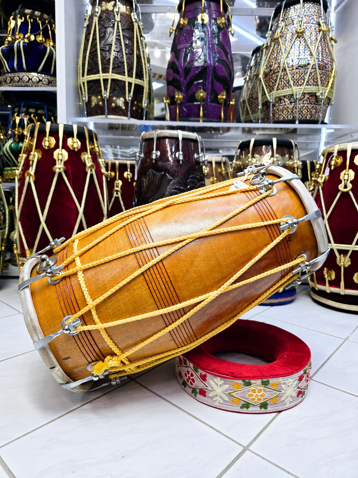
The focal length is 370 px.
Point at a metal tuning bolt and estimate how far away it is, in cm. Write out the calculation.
Pixel: (63, 330)
Edge pixels: (34, 346), (80, 320)
Span in pixels = √((80 − 34)² + (346 − 320)²) = 53 px
Real span ≈ 8.1 cm
Distance = focal length × real span ÷ span in pixels = 370 × 8.1 ÷ 53 = 56.5 cm
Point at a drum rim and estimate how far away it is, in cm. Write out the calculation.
Pixel: (38, 332)
Edge pixels: (21, 269), (73, 391)
Span in pixels = √((73 − 21)² + (391 − 269)²) = 133 px
Real span ≈ 20.6 cm
Distance = focal length × real span ÷ span in pixels = 370 × 20.6 ÷ 133 = 57.3 cm
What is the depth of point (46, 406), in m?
0.63
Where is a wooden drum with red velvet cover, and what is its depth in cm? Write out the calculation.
Pixel: (57, 186)
Edge pixels: (20, 267), (74, 125)
Span in pixels = √((74 − 20)² + (267 − 125)²) = 152 px
Real span ≈ 39.6 cm
Distance = focal length × real span ÷ span in pixels = 370 × 39.6 ÷ 152 = 96.4 cm
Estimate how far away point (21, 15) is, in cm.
132.0
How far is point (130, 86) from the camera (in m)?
1.30
